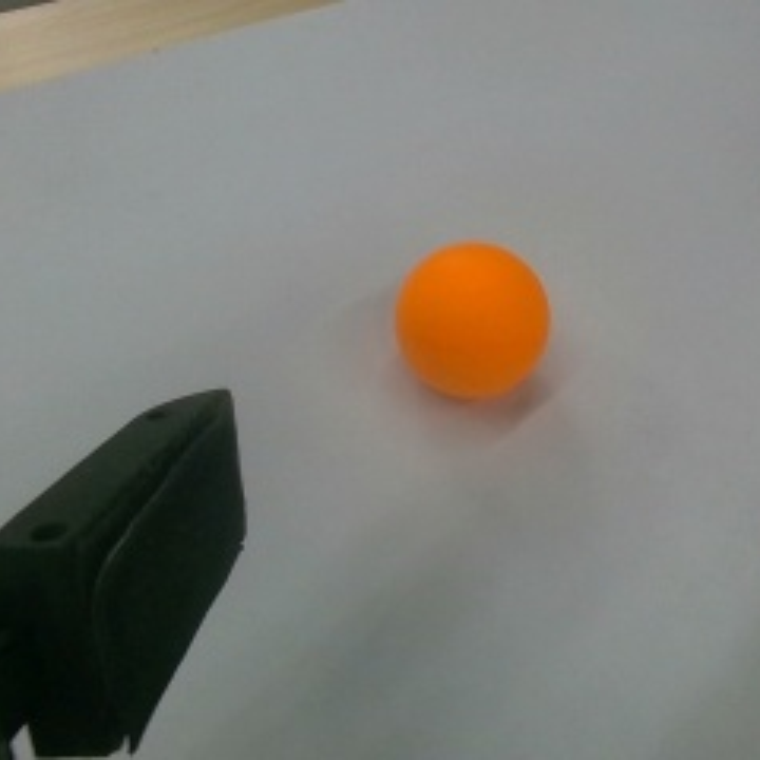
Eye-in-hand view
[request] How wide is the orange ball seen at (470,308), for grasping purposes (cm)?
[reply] ~3.9 centimetres.
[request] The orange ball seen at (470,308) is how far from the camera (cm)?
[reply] ~16.4 centimetres.
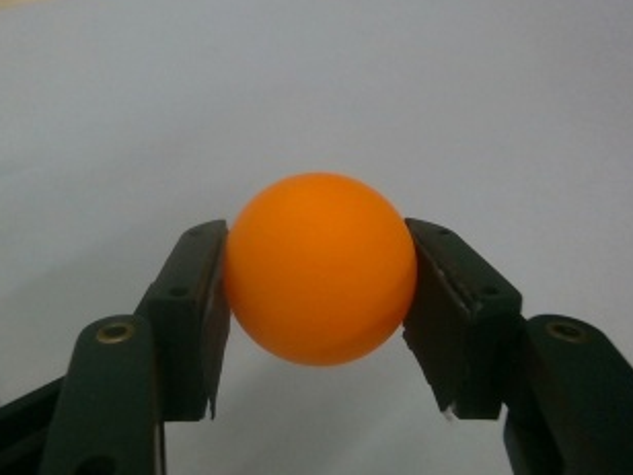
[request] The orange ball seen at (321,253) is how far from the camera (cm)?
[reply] ~7.3 centimetres.
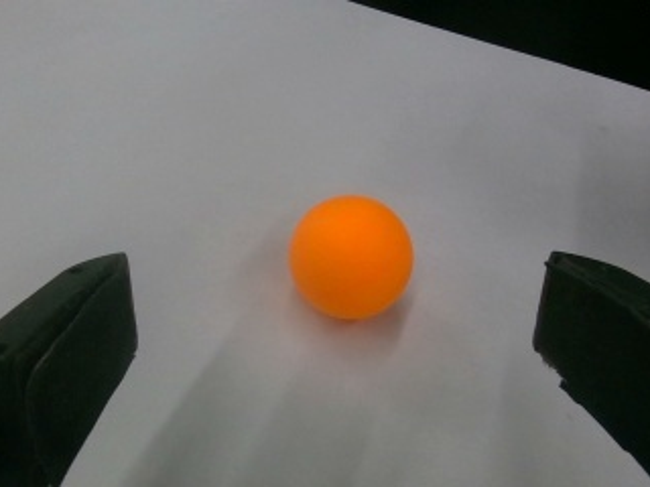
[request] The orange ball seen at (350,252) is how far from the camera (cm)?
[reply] ~12.7 centimetres.
